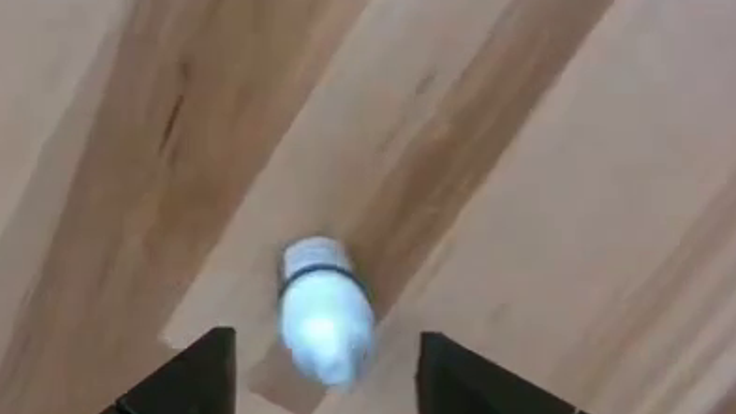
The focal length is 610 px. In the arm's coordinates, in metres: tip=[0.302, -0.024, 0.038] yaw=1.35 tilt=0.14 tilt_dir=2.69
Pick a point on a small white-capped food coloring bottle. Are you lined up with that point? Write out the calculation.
Small white-capped food coloring bottle: at (324, 310)
Going straight down, the gripper lands at: (338, 362)
Gap right in the picture ≈ -0.003 m
Gap up in the picture ≈ 0.010 m
Picture right, in the arm's axes = (cos(yaw), sin(yaw)) = (cos(1.35), sin(1.35)) = (0.219, 0.976)
Picture up, in the arm's axes = (-sin(yaw), cos(yaw)) = (-0.976, 0.219)
Move = gap right · picture right + gap up · picture up = -0.003 · (0.219, 0.976) + 0.010 · (-0.976, 0.219) = (-0.010, -0.001) m
Target = tip + move = (0.302, -0.024) + (-0.010, -0.001) = (0.292, -0.025) m
Length of the move = √((-0.010)² + (-0.001)²) = 0.010 m
Lined up (within 0.02 m)? 0.010 < 0.02, so yes
